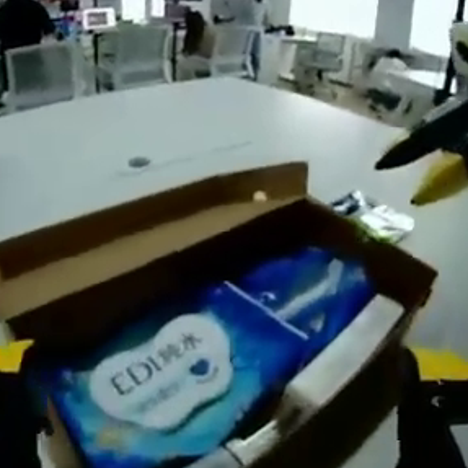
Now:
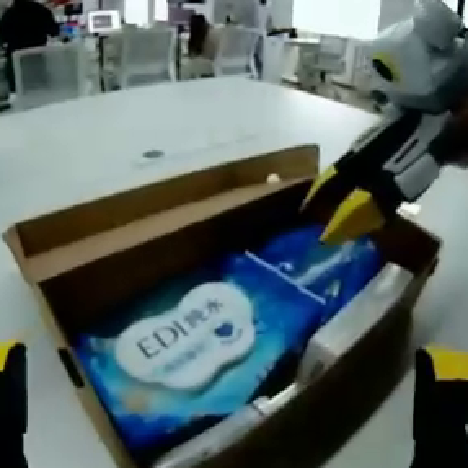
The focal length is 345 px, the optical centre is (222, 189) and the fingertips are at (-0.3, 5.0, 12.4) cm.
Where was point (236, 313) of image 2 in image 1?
[213, 349]
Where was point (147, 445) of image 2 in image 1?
out of view
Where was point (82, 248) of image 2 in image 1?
[61, 272]
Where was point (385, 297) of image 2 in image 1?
[373, 334]
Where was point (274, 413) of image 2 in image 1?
[249, 457]
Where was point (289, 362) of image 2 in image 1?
[266, 403]
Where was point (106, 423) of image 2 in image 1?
[75, 463]
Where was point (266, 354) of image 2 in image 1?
[243, 394]
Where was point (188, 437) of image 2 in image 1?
out of view
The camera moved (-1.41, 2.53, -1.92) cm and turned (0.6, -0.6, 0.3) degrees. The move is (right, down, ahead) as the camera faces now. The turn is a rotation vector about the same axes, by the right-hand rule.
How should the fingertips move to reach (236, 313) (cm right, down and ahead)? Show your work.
In image 1: (213, 349)
Lens distortion: too large to triangulate
Depth by eye ≈ 25.5 cm
Right of the camera ≈ 1.1 cm
Down from the camera ≈ 9.6 cm
Offset = (right, down, depth) − fingertips = (1.1, 9.6, 25.5) − (-0.3, 5.0, 12.4) = (1.4, 4.6, 13.1) cm
Between the fingers? no
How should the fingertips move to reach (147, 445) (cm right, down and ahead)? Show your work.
In image 1: out of view, so can't triangulate
Depth by eye ≈ 16.3 cm
Right of the camera ≈ -4.5 cm
Down from the camera ≈ 15.5 cm
Offset = (right, down, depth) − fingertips = (-4.5, 15.5, 16.3) − (-0.3, 5.0, 12.4) = (-4.2, 10.5, 3.9) cm
Between the fingers? no
